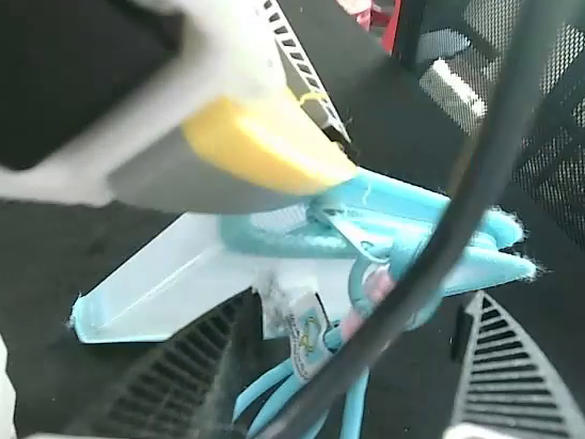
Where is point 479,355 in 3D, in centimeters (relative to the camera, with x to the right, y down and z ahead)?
(4.4, 3.2, 11.2)

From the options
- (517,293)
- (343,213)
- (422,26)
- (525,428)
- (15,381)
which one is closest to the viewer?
(525,428)

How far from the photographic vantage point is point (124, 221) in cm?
33.5

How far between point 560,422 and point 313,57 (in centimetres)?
46.4

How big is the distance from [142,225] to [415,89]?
0.326 meters

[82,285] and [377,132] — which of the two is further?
[377,132]

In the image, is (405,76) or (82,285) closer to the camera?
(82,285)

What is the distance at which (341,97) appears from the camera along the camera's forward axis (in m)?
0.474

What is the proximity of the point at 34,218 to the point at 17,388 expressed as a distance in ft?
0.363

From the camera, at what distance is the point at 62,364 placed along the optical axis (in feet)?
0.898

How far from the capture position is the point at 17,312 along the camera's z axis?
0.931ft

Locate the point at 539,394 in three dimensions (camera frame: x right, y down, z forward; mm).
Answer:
(51, 36, 97)

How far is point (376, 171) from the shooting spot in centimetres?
42.4

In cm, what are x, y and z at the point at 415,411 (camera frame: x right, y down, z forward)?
(8.0, 12.4, 30.8)

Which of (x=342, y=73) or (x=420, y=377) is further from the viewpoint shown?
(x=342, y=73)

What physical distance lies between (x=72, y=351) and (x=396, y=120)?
346 millimetres

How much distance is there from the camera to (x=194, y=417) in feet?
0.287

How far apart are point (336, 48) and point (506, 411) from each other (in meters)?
0.483

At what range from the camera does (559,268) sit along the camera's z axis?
40.9cm

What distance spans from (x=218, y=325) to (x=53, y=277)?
228mm

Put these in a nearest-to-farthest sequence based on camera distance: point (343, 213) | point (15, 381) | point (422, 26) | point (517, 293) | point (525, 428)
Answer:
point (525, 428) < point (343, 213) < point (15, 381) < point (517, 293) < point (422, 26)

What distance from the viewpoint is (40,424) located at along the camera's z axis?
0.254 m

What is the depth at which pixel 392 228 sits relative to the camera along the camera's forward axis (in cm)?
13.6
